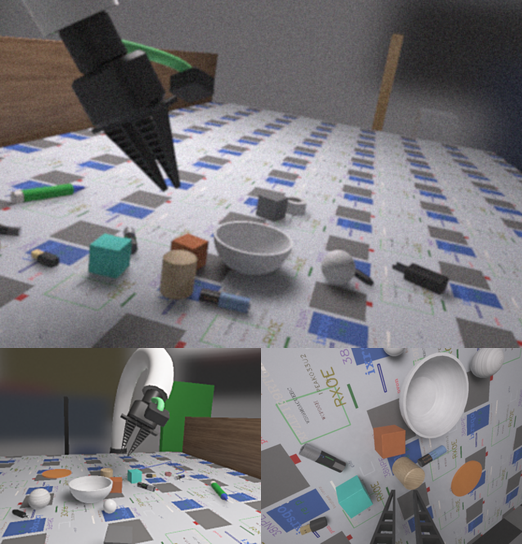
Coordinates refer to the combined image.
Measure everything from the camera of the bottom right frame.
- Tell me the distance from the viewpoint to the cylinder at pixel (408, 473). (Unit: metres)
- 0.198 m
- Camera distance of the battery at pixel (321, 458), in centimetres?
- 16.7 cm
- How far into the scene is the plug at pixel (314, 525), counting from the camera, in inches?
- 7.8 in
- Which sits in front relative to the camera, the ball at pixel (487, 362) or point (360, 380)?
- Point (360, 380)
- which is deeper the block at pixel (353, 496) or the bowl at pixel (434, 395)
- The bowl
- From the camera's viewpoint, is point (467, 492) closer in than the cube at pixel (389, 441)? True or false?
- False
